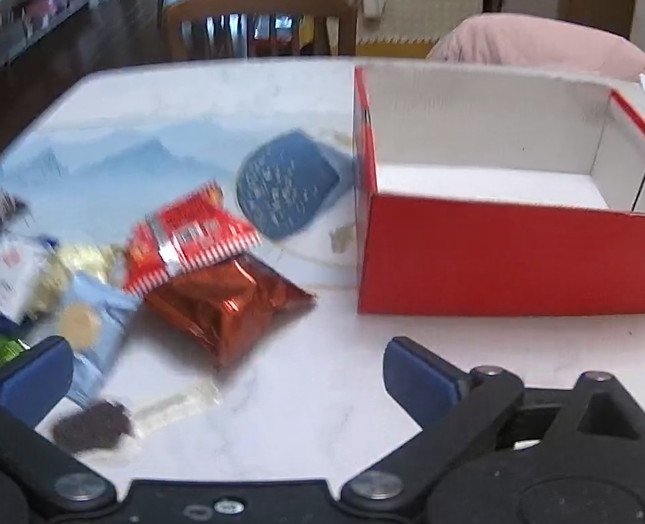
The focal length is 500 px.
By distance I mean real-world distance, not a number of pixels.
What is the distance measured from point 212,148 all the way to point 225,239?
8.83 inches

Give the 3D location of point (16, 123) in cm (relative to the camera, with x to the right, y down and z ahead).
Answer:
(-152.9, -69.3, 213.9)

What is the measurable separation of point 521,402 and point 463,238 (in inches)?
8.94

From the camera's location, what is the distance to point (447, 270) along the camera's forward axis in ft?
1.07

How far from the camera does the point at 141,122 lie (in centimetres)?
57.8

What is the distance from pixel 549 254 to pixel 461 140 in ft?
0.68

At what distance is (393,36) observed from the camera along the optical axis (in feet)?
6.45

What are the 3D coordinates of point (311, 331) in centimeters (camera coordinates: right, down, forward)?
(-0.7, 4.8, 35.2)

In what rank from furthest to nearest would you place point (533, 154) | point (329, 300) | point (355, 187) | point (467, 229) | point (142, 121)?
point (142, 121) → point (533, 154) → point (355, 187) → point (329, 300) → point (467, 229)

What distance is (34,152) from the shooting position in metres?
0.53

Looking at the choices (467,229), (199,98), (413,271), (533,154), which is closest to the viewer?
(467,229)

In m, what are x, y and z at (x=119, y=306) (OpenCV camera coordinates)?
(-0.132, 0.030, 0.310)

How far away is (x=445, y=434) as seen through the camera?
74mm

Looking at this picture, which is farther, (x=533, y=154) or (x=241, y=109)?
(x=241, y=109)

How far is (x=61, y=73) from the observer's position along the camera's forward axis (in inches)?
104.18

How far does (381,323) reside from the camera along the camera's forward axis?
35.8cm

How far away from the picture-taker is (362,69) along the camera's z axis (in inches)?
17.22

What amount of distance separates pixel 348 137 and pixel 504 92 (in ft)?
0.60

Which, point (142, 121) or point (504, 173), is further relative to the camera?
point (142, 121)

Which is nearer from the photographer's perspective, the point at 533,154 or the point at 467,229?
the point at 467,229

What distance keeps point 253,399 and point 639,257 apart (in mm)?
287

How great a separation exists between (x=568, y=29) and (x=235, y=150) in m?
0.73

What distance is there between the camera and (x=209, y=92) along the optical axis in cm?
64.3
